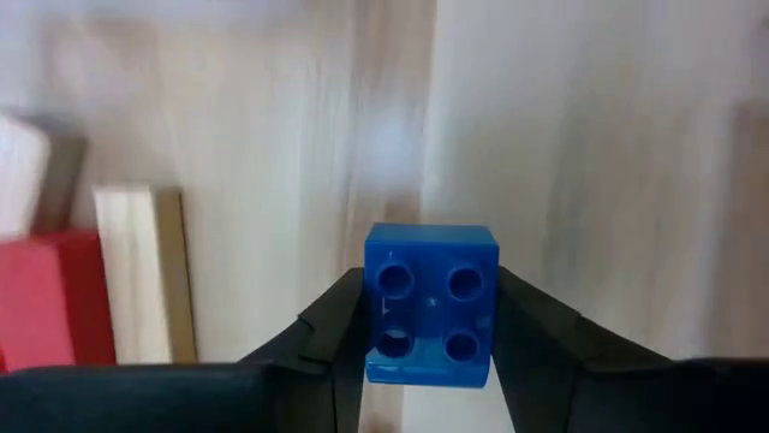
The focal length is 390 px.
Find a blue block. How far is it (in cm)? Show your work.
Location: (430, 272)
Endpoints: (371, 303), (494, 307)
Apparent size = sqrt((494 - 371)^2 + (307 - 303)^2) = 123 px
Physical size: about 2.9 cm
Depth = focal length * physical size / apparent size = 390 * 2.9 / 123 = 9.2 cm
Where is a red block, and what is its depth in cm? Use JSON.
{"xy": [54, 304], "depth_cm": 13.3}
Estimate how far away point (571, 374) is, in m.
0.060
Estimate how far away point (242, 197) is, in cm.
14.8
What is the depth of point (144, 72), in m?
0.146
